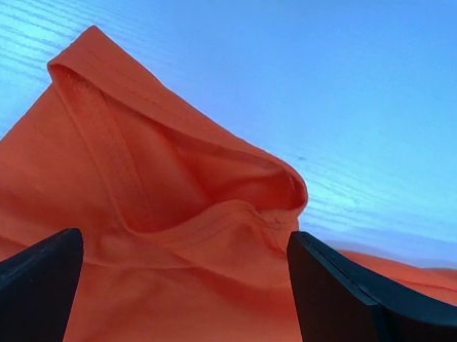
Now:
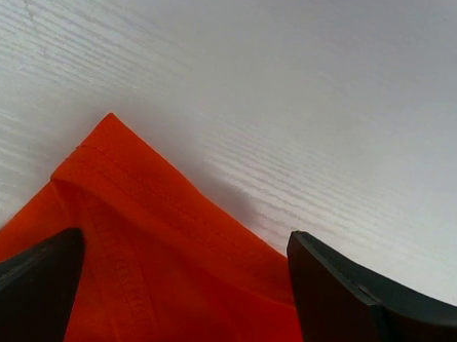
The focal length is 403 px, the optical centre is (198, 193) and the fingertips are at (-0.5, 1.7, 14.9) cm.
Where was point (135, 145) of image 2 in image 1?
[115, 50]
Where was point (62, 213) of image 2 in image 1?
[61, 101]
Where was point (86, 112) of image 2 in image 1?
[77, 27]
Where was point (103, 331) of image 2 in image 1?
[102, 204]
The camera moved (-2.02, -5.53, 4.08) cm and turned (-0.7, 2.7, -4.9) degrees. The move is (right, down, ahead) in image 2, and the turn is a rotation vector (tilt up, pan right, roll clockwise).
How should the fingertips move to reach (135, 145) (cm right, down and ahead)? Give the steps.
Match in image 1: (115, 50)
Lens distortion: small
With the camera's turn undone = (115, 50) rotated by (0.7, -2.7, 4.9) degrees = (108, 35)
Parallax in y = 35 - 145 = -110 px
Pixels from centre = 35 - 193 = -158 px
Depth = (focal length * move down - pixels from centre * move ahead) / parallax = (403 * (-5.53) - (-158) * 4.08) / (-110) = (-2228.59 - (-644.64)) / (-110) = -1583.95 / (-110) = 14.4 cm
Right of the camera = (x - centre x) * depth / focal length = (135 - 198) * 14.4 / 403 = -2.3 cm
Down from the camera = (y - centre y) * depth / focal length = (145 - 193) * 14.4 / 403 = -1.7 cm
From the fingertips = (right, down, depth) - fingertips = (-2.3, -1.7, 14.4) - (-0.5, 1.7, 14.9) = (-1.8, -3.4, -0.5) cm
If I closed now, would that point be between the fingertips? no
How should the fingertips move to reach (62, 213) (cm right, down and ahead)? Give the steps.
Match in image 1: (61, 101)
Lens distortion: small
With the camera's turn undone = (61, 101) rotated by (0.7, -2.7, 4.9) degrees = (48, 82)
Parallax in y = 82 - 213 = -131 px
Pixels from centre = 82 - 193 = -111 px
Depth = (focal length * move down - pixels from centre * move ahead) / parallax = (403 * (-5.53) - (-111) * 4.08) / (-131) = (-2228.59 - (-452.88)) / (-131) = -1775.71 / (-131) = 13.6 cm
Right of the camera = (x - centre x) * depth / focal length = (62 - 198) * 13.6 / 403 = -4.6 cm
Down from the camera = (y - centre y) * depth / focal length = (213 - 193) * 13.6 / 403 = 0.7 cm
From the fingertips = (right, down, depth) - fingertips = (-4.6, 0.7, 13.6) - (-0.5, 1.7, 14.9) = (-4.1, -1.0, -1.3) cm
If I closed now, would that point be between the fingertips? maybe
